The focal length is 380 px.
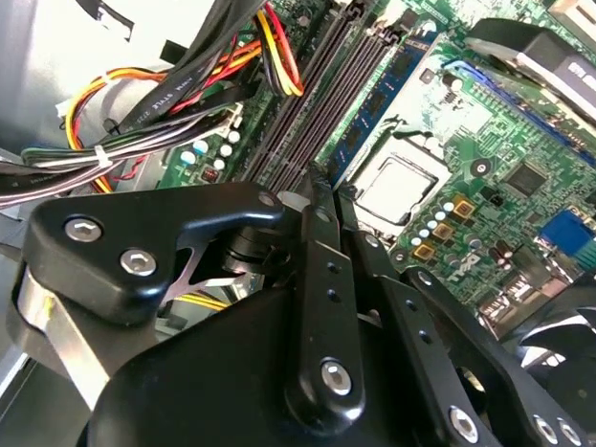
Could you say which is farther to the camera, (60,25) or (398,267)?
(398,267)

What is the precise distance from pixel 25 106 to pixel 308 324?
220 mm

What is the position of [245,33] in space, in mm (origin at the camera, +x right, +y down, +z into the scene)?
(-19, -70, 137)

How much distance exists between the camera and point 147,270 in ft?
0.231

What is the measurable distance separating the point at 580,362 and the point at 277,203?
17.6 centimetres

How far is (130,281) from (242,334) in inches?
0.88

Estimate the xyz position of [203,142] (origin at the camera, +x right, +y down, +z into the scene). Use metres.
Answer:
(-0.049, -0.042, 0.195)

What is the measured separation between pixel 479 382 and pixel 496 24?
0.412 ft

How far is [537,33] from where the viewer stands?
0.120 metres

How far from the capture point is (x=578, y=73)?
0.401 ft

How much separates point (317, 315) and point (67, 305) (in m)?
0.046

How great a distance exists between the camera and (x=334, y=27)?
0.166 m

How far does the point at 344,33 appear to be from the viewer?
17.1 centimetres

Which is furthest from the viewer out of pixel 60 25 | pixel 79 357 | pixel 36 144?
pixel 36 144

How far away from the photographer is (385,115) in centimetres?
15.1

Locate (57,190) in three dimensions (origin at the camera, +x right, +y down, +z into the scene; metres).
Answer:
(-0.093, -0.013, 0.144)

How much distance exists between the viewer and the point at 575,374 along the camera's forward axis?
0.184m

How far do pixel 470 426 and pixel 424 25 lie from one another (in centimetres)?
17.0

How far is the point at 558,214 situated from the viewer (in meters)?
0.237

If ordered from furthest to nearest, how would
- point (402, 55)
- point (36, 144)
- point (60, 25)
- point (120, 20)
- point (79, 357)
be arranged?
point (36, 144)
point (60, 25)
point (402, 55)
point (120, 20)
point (79, 357)

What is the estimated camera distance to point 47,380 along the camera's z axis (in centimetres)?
22.1

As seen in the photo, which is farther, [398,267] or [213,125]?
[398,267]

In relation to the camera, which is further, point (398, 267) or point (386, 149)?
point (398, 267)
